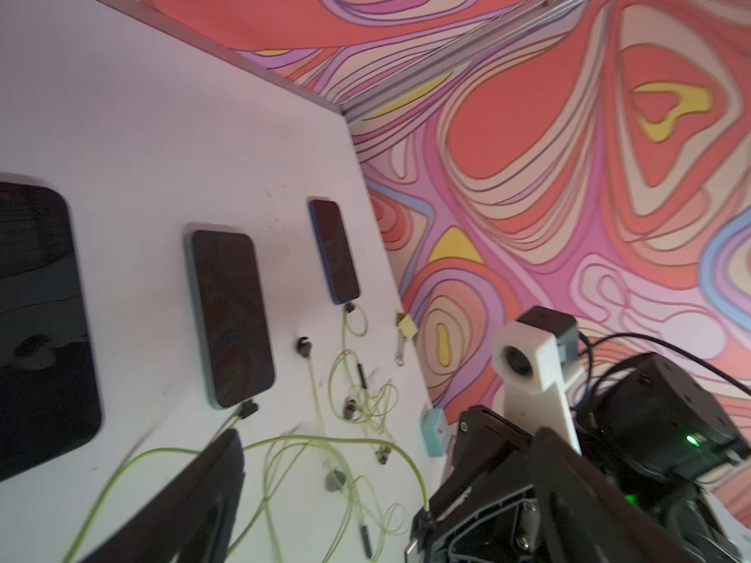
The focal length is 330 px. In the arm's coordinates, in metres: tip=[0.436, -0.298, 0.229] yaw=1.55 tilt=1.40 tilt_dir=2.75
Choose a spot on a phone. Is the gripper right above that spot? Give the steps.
Phone: pixel (325, 212)
Where the gripper would land: (11, 494)
Error right in the picture ≈ 0.165 m
Error up in the picture ≈ 0.344 m
Picture right, in the arm's axes = (cos(yaw), sin(yaw)) = (cos(1.55), sin(1.55)) = (0.021, 1.000)
Picture up, in the arm's axes = (-sin(yaw), cos(yaw)) = (-1.000, 0.021)
Move = error right * picture right + error up * picture up = 0.165 * (0.021, 1.000) + 0.344 * (-1.000, 0.021) = (-0.341, 0.172) m
New position = tip + move = (0.436, -0.298) + (-0.341, 0.172) = (0.095, -0.126) m
Distance to move = sqrt((-0.341)^2 + 0.172^2) = 0.382 m
Lined up (within 0.02 m)? 0.382 >= 0.02, so no
